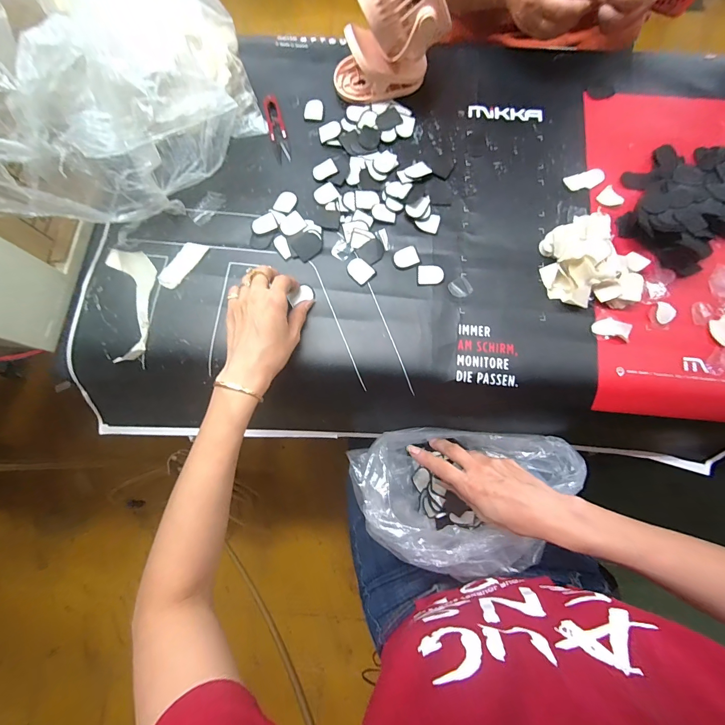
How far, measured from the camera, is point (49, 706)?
0.94 m

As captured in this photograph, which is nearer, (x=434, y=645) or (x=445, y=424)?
(x=434, y=645)

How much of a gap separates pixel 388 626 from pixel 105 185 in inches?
24.17

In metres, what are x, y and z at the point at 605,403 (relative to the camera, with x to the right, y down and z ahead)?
(0.276, 0.046, 0.396)

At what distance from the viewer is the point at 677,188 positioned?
1.411 ft

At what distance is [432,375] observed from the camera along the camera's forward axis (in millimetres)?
404

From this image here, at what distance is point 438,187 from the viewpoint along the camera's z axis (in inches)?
17.81

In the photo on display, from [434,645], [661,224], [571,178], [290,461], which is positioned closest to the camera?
[434,645]

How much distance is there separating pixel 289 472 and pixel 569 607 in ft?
3.08

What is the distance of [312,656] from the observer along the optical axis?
0.94 meters

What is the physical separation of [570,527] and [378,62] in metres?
0.58

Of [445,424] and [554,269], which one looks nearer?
[554,269]

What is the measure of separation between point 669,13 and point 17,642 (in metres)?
3.25

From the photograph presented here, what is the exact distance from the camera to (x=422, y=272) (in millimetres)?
428

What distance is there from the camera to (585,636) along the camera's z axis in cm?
24.2

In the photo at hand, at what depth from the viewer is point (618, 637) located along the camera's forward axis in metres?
0.23

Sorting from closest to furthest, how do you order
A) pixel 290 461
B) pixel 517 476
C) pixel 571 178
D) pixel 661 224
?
pixel 517 476 < pixel 661 224 < pixel 571 178 < pixel 290 461

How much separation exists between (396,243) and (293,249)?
12.9cm

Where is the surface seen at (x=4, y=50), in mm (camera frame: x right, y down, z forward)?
(-319, -278, 310)

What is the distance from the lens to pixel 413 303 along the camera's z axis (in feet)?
1.38

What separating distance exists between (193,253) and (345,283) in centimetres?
19.6

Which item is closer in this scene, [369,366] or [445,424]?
[369,366]

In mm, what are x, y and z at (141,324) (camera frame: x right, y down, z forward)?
(-262, -45, 413)
